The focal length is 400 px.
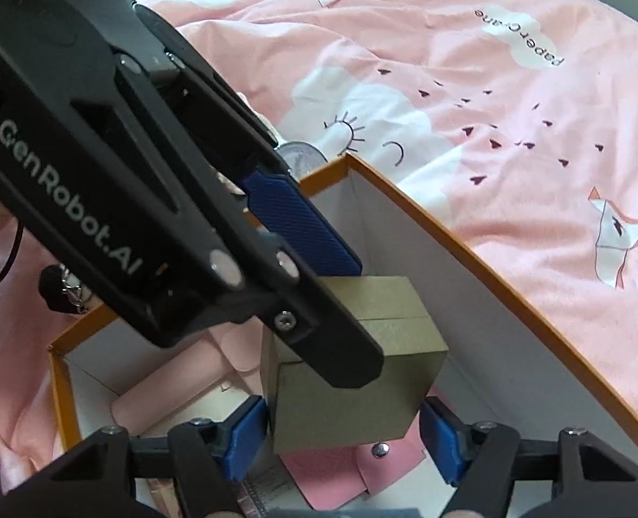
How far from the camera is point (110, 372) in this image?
230 millimetres

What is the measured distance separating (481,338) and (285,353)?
129 mm

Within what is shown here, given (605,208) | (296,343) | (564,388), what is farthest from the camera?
(605,208)

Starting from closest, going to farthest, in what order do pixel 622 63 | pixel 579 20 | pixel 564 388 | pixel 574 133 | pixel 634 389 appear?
pixel 564 388
pixel 634 389
pixel 574 133
pixel 622 63
pixel 579 20

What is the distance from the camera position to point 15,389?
0.240m

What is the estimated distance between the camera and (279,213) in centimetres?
14.8

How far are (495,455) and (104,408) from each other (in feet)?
0.753

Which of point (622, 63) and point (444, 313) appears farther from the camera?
point (622, 63)

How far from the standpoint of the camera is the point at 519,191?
29.3 centimetres

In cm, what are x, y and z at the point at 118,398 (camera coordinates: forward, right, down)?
(23.2, -13.2, 8.7)

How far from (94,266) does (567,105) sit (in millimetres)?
507

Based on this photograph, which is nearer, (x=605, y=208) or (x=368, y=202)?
(x=368, y=202)

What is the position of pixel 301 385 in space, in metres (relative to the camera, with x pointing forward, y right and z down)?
(0.117, -0.006, 0.038)

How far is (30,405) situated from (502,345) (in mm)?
332

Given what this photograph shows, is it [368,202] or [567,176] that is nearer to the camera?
[368,202]

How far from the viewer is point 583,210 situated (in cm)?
29.1

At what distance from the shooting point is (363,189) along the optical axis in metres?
0.240

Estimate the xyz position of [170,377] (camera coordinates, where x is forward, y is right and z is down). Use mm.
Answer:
(236, -94, 71)

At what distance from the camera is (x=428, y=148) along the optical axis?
0.349 metres

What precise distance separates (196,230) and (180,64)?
0.283 ft

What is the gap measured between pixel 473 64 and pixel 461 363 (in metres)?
0.431

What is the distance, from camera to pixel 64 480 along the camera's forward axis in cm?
5.9

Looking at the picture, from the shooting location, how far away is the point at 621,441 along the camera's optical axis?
0.117 metres
